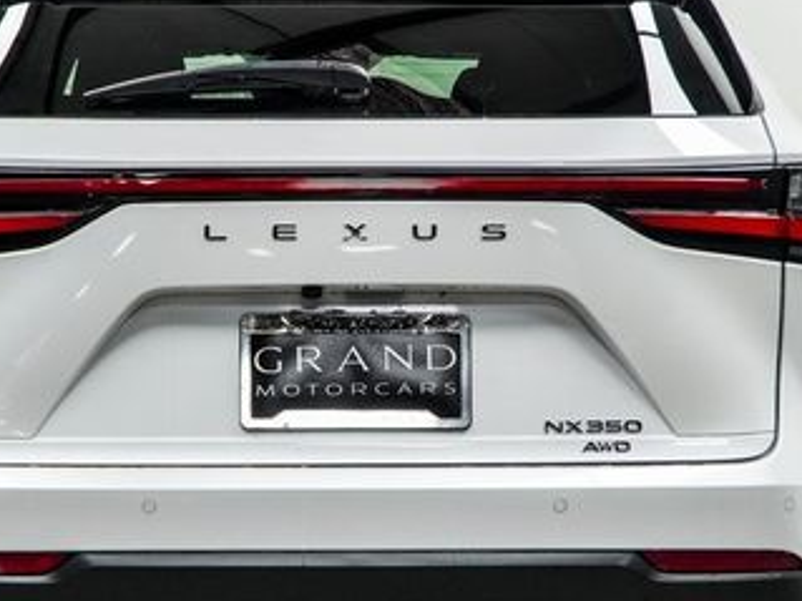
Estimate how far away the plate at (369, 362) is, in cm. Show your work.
Edges: (239, 369), (471, 368)
Actual size: about 31.3 cm
Apparent size = sqrt((471 - 239)^2 + (369 - 368)^2) = 232 px
Focal length: about 2010 px
Depth = focal length * actual size / apparent size = 2010 * 31.3 / 232 = 271.2 cm
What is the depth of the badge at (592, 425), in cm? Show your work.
Edges: (543, 426), (643, 426)
Actual size: about 13.5 cm
Apparent size = 643 - 543 = 100 px
Depth = focal length * actual size / apparent size = 2010 * 13.5 / 100 = 271.4 cm
